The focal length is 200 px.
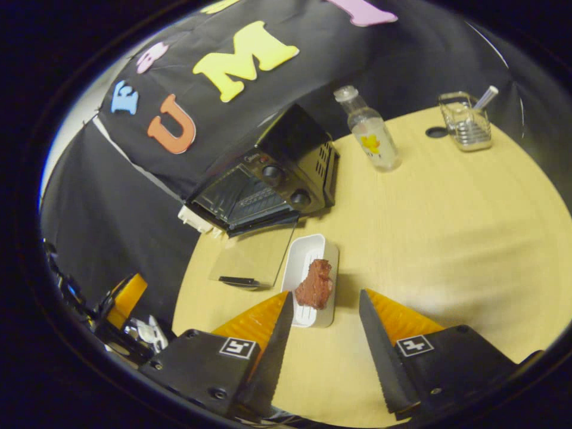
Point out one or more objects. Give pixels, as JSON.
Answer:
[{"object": "food", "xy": [315, 283]}]

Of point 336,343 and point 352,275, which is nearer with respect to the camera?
point 336,343

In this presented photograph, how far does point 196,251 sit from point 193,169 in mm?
491

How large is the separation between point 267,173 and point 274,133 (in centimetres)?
7.4

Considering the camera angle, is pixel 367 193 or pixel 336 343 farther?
pixel 367 193

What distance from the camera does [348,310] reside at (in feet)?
0.719

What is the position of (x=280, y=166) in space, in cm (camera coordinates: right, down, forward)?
(-0.9, -8.0, 27.3)

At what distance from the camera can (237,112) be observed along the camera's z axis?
24.78 inches

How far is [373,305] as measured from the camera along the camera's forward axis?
4.07 inches

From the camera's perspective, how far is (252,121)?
65.4cm

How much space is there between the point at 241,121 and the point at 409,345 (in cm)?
81.5

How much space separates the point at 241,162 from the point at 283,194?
0.093 meters

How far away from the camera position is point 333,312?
0.231 meters

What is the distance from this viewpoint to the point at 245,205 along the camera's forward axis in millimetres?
579

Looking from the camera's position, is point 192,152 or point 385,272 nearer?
point 385,272

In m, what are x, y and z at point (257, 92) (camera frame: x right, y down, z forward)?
(-0.127, -0.491, 0.547)

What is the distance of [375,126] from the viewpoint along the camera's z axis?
0.250 m

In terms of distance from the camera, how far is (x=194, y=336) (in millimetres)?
68
